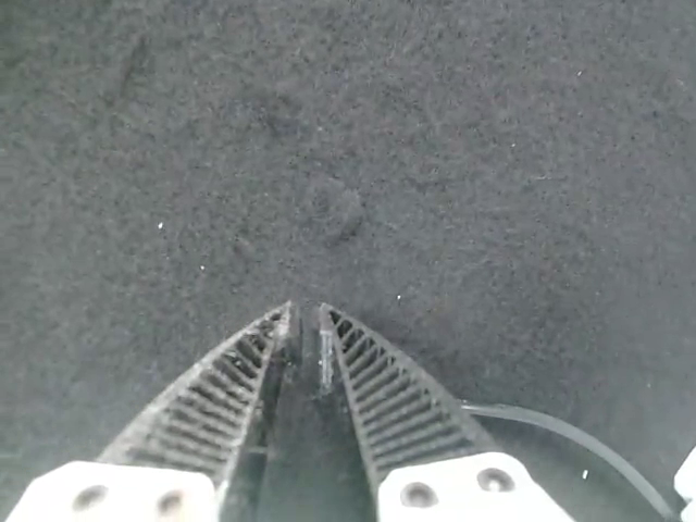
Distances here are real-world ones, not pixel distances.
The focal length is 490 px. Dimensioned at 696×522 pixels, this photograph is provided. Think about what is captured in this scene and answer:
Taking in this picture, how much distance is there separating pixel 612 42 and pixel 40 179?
18.9cm

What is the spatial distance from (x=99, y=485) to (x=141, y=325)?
0.064 metres

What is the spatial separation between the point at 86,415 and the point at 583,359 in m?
0.143

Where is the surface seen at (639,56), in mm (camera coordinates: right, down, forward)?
(106, -70, 176)

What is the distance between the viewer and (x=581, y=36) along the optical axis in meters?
0.172

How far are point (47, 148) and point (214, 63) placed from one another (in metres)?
0.052

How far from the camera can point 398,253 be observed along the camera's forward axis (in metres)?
0.148

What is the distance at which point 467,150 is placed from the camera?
0.157 m

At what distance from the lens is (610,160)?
0.546 feet

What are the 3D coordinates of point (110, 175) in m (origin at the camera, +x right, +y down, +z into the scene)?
(-0.064, -0.022, 0.137)

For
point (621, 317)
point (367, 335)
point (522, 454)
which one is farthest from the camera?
point (621, 317)

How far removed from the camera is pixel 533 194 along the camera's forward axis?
0.159 metres

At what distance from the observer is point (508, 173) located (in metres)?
0.158

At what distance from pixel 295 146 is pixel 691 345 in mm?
142

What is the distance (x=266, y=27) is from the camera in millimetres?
152

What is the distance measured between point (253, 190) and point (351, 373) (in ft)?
0.214

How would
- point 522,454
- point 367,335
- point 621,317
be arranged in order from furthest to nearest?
point 621,317 → point 522,454 → point 367,335

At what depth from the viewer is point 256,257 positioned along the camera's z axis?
140 mm

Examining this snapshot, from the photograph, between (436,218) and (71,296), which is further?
(436,218)

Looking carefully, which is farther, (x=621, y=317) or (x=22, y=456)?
(x=621, y=317)

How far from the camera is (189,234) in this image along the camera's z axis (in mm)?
138

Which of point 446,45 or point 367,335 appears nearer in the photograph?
point 367,335

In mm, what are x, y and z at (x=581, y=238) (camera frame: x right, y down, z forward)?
(77, -5, 160)
